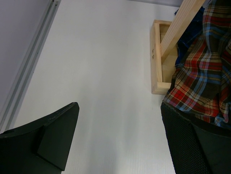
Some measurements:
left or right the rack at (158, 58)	right
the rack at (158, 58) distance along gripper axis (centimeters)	23.3
